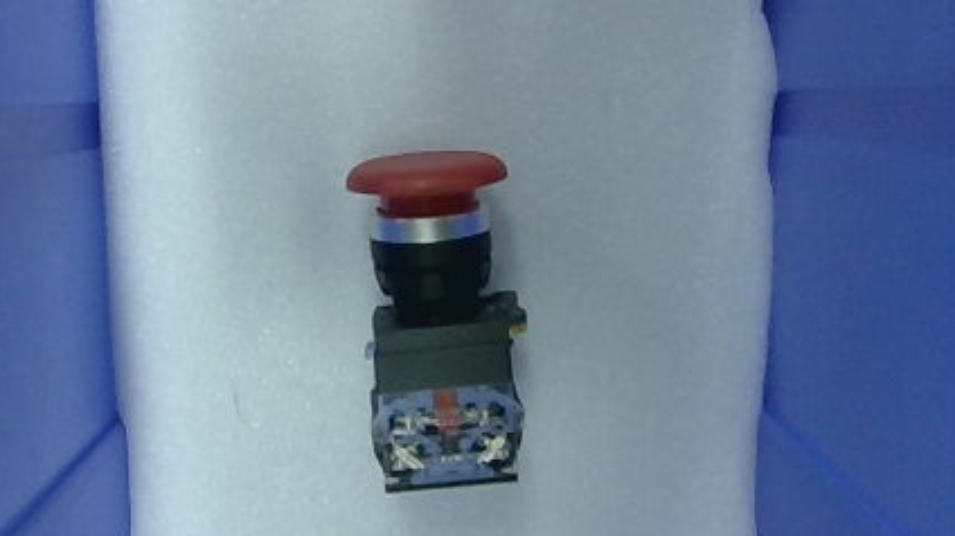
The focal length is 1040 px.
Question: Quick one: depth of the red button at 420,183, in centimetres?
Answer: Approximately 23.9cm

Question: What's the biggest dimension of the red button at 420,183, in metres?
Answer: Approximately 0.033m

